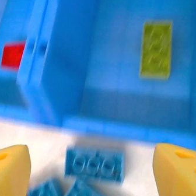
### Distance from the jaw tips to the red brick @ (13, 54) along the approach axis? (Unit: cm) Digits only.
21.3

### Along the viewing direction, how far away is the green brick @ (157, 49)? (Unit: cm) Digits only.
25.9

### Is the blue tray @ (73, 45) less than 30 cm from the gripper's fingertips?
Yes.

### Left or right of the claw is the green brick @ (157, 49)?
right

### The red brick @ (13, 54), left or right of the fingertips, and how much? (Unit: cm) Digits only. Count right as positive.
-10.1

